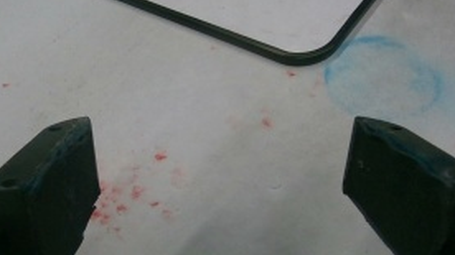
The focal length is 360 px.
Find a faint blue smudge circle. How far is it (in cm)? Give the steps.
Location: (383, 84)
Opposite edges: (339, 51), (421, 113)
Span in pixels = sqrt((421 - 339)^2 + (113 - 51)^2) = 103 px
True span: about 4.4 cm
Depth = focal length * true span / span in pixels = 360 * 4.4 / 103 = 15.4 cm
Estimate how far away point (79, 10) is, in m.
0.211
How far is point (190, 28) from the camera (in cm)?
18.6
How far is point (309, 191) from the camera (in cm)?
13.0
